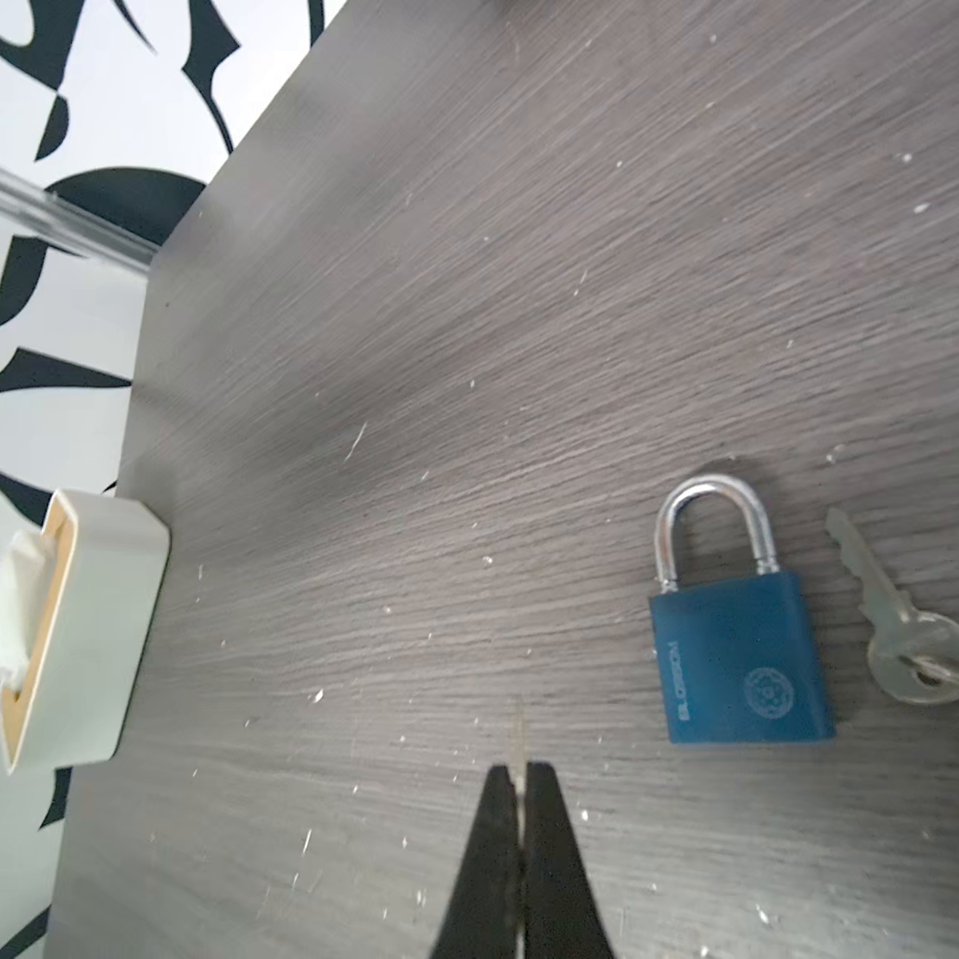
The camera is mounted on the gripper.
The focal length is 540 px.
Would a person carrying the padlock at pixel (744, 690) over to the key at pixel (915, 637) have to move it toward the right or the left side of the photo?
right
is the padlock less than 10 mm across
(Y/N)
N
